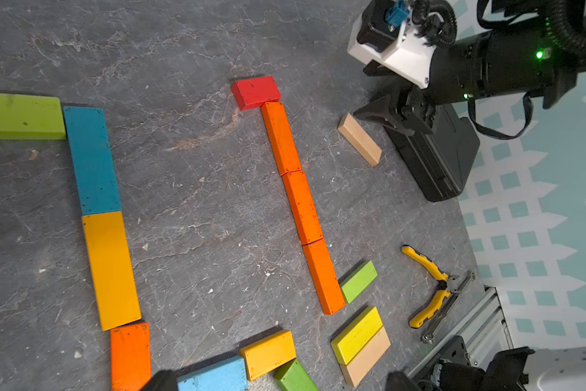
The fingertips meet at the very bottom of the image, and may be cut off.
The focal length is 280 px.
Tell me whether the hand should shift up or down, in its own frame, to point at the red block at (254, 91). up
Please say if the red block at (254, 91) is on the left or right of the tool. left
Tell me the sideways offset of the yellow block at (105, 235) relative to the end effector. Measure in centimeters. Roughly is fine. left: 15 centimeters
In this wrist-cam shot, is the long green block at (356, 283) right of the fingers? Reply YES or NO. YES
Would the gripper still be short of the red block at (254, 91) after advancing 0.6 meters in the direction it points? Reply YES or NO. NO
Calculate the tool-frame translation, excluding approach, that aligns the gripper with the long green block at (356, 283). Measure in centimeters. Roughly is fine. right: 11 centimeters, down: 16 centimeters
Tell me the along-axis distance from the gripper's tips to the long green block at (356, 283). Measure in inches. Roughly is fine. approximately 10 inches
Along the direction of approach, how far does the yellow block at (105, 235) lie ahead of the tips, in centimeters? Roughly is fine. approximately 15 centimeters
